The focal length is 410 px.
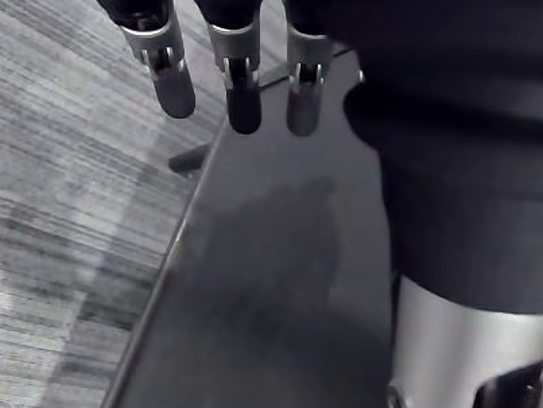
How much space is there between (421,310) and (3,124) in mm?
609

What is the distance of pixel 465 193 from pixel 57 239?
0.614 metres

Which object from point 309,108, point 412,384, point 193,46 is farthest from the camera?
point 193,46

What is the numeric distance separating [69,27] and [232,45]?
0.524 metres

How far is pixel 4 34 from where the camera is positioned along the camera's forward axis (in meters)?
0.544

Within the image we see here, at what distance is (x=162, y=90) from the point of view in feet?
0.518

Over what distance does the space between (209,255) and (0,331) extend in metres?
0.393

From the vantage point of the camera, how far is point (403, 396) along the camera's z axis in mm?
83

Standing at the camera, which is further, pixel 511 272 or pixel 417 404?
pixel 417 404

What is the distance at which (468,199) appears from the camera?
54 mm

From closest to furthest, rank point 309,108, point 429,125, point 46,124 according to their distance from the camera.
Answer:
point 429,125 → point 309,108 → point 46,124

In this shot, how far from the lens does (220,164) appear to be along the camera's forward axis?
0.371m

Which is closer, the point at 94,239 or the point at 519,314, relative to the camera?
the point at 519,314

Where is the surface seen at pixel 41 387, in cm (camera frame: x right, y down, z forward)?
(-29.6, 23.7, 58.4)

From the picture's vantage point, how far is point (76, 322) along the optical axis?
0.600m

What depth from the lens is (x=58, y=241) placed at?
0.584m

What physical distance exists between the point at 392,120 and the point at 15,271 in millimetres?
616

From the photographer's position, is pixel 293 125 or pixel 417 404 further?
pixel 293 125

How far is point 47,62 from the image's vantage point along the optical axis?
1.859 ft

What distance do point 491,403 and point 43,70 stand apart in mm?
632

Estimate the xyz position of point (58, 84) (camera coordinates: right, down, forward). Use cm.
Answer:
(-28.0, -16.0, 57.4)

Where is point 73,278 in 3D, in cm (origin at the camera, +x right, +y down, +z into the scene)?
(-26.5, 9.9, 59.5)

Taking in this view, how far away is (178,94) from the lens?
159 millimetres
